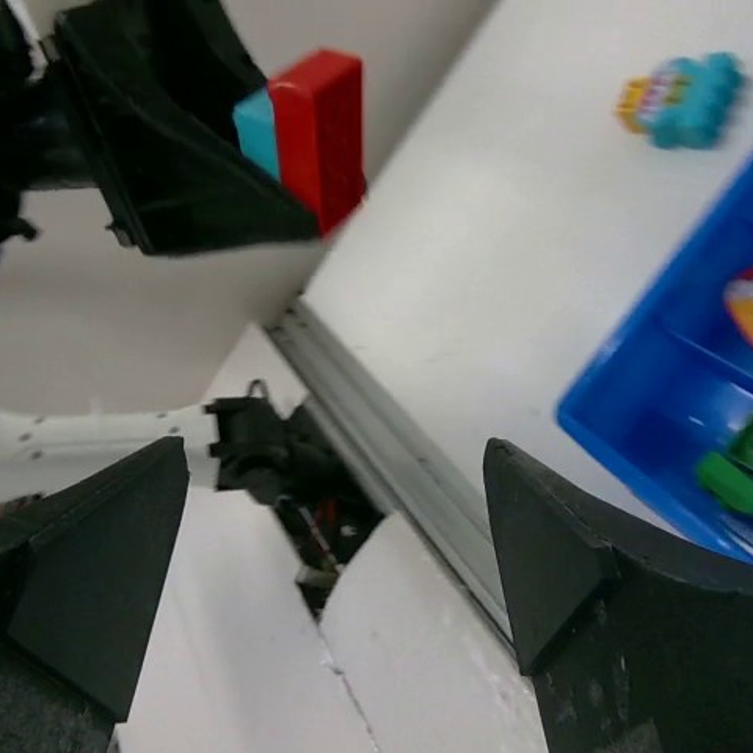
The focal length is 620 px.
How far to go forward till I'm level with the tray at (x=676, y=383)?
[A] 5 cm
[B] 19 cm
[C] 10 cm
B
What's the horizontal offset of the tray at (x=676, y=383) from the tool tip in this view?
[A] 23 cm to the left
[B] 23 cm to the right
B
